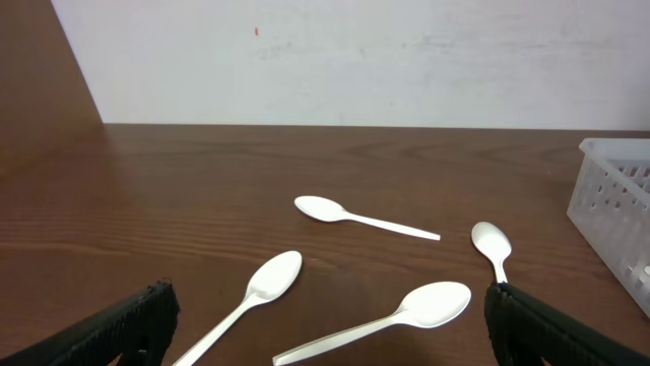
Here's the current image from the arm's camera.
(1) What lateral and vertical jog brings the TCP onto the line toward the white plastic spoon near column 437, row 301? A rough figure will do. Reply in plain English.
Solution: 4 inches to the right and 5 inches down, then it's aligned.
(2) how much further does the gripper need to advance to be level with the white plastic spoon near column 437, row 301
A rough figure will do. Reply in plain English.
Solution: It's 5 inches.
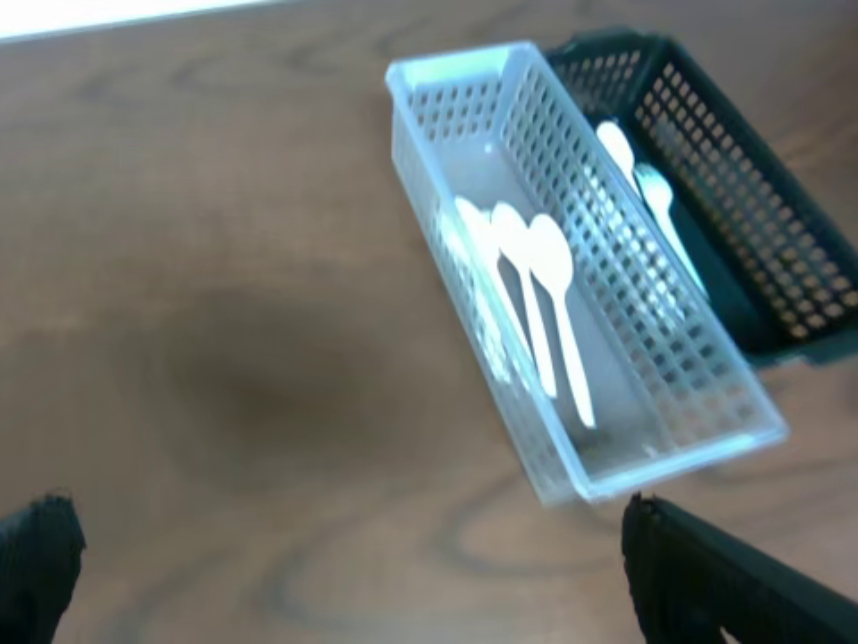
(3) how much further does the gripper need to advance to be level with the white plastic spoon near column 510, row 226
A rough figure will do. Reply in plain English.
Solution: It's 15 inches.
